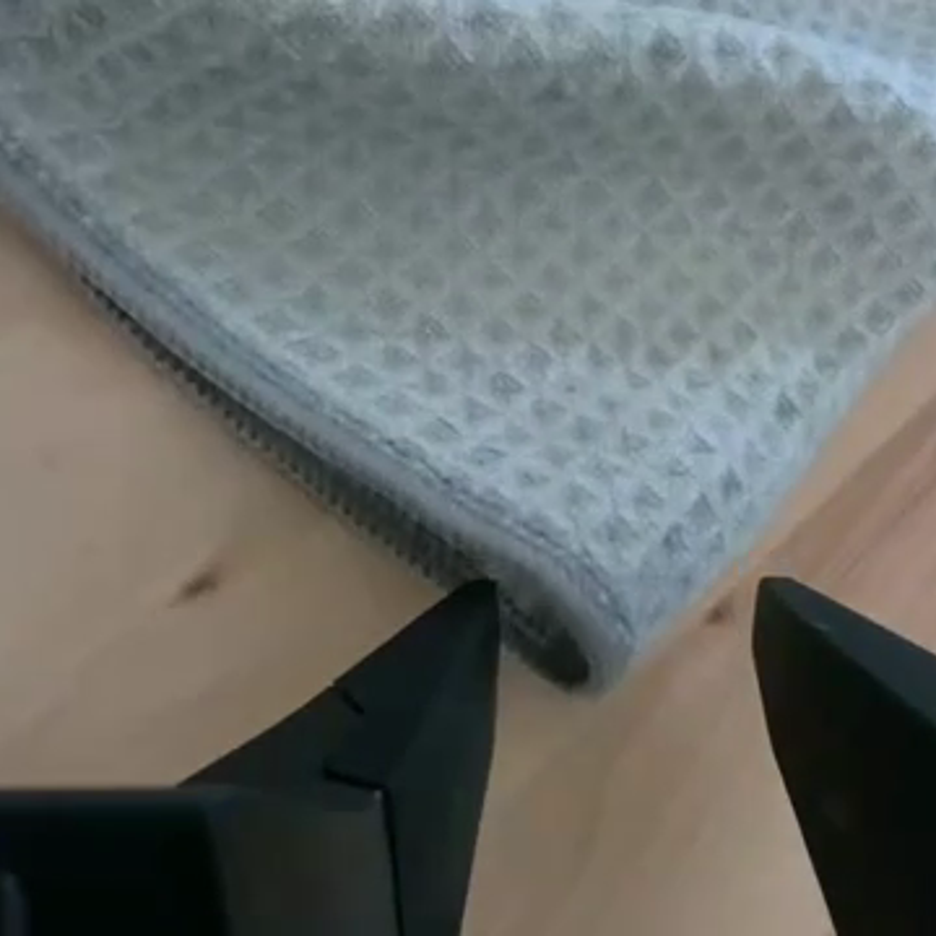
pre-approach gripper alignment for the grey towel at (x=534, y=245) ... 1 cm left and 4 cm up.
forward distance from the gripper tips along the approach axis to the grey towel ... 3 cm.
